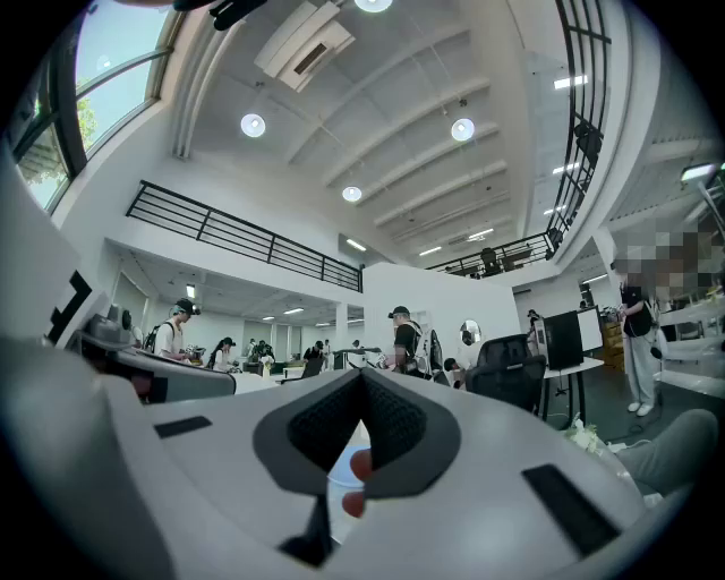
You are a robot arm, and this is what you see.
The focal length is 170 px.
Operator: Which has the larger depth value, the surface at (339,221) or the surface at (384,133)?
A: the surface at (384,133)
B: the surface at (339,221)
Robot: B
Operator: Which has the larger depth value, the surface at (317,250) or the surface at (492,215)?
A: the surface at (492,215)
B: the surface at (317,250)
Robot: A
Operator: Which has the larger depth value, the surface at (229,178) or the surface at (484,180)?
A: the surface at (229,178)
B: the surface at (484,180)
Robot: B
